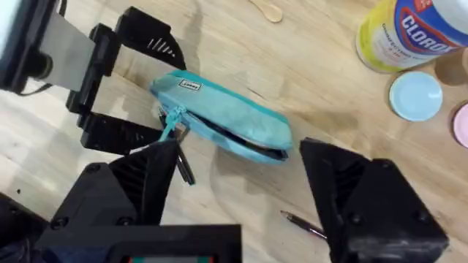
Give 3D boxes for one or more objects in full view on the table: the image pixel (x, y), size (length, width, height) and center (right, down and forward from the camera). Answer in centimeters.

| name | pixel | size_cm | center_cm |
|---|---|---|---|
| teal pencil case | [243, 127] | [21.6, 9.8, 10.0] | [-1.9, -2.0, 40.5] |

